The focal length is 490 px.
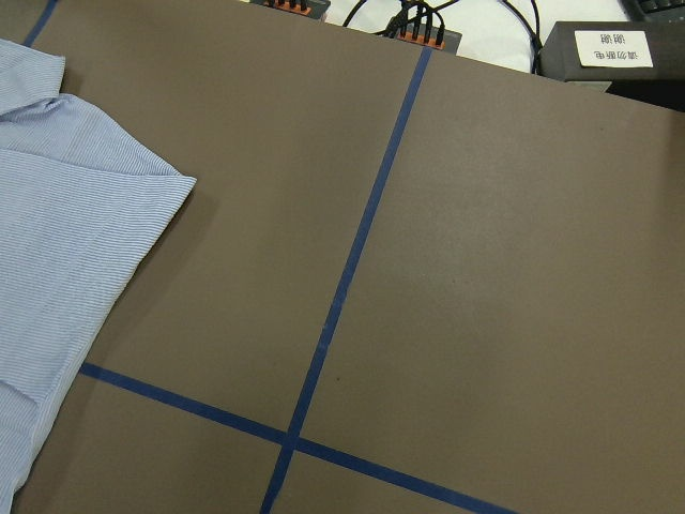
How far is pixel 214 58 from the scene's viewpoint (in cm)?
50.7

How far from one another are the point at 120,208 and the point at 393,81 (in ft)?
0.948

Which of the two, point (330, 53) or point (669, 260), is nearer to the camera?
point (669, 260)

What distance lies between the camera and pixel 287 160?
469mm

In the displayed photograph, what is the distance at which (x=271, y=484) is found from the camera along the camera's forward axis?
38.1 cm

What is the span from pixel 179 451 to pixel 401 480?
175 millimetres

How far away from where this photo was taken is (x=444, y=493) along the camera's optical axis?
1.240 ft

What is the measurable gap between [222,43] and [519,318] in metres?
0.399

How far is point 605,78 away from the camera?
0.535 meters

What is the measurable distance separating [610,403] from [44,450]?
1.486 feet

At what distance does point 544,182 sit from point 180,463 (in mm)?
396

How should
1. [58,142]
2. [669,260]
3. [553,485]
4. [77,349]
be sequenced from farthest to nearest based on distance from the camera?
[58,142]
[669,260]
[77,349]
[553,485]

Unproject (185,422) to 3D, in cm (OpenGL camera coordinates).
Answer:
(-12.6, -13.4, -39.6)

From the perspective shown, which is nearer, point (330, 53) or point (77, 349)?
point (77, 349)

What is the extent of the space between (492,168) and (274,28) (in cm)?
26.9

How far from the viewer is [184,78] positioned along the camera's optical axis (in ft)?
1.638

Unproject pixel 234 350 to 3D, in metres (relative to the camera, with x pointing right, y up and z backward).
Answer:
(-0.091, -0.080, -0.413)

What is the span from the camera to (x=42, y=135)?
18.91 inches

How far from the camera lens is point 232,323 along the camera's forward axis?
16.55 inches

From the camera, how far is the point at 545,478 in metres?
0.381

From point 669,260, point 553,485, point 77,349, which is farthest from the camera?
point 669,260

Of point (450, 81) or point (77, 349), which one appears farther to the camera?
point (450, 81)

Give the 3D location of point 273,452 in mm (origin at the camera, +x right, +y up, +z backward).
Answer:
(-55, -154, -388)
